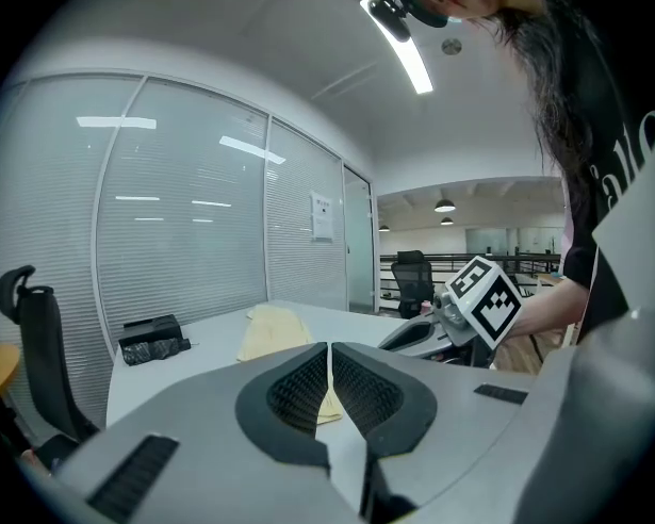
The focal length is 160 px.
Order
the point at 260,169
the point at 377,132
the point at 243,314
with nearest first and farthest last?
the point at 243,314 < the point at 260,169 < the point at 377,132

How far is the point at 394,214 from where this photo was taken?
4337mm

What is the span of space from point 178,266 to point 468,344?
1.143 m

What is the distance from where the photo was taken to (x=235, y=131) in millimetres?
914

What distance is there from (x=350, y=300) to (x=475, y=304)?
2.072m

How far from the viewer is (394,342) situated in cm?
21.3

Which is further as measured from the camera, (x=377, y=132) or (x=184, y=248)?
(x=377, y=132)

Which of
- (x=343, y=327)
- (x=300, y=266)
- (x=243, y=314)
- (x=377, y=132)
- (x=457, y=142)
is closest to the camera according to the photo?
(x=343, y=327)

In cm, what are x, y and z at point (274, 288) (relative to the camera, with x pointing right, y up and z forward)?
(-41.4, -20.2, 120.8)

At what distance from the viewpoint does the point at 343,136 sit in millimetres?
1973

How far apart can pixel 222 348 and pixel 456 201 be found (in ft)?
17.123

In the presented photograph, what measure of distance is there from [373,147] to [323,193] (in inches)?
76.71

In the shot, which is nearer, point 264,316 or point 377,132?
point 264,316

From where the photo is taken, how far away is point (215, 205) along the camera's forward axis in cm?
87.1

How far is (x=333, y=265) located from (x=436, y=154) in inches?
93.82

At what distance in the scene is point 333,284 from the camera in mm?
1792

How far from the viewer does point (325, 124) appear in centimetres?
169.5

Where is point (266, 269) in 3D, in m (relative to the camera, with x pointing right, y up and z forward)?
(-0.452, -0.058, 1.156)

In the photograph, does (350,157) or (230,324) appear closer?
(230,324)

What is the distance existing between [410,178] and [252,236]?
2.533 meters

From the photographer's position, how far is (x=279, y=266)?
4.114 feet

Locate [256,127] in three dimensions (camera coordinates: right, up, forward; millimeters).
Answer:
(-579, 1106, 1034)

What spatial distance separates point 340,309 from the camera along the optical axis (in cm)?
187.4
